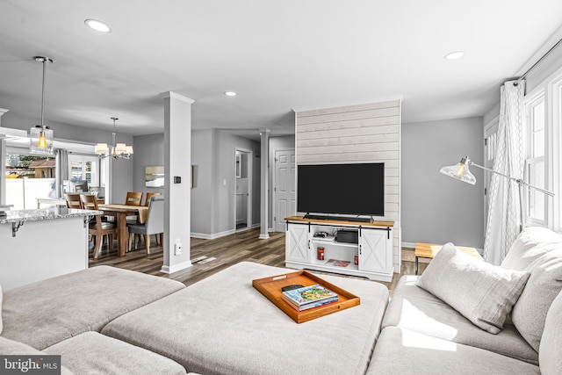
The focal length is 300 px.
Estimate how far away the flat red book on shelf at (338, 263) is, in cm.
410.2
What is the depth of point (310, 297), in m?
1.656
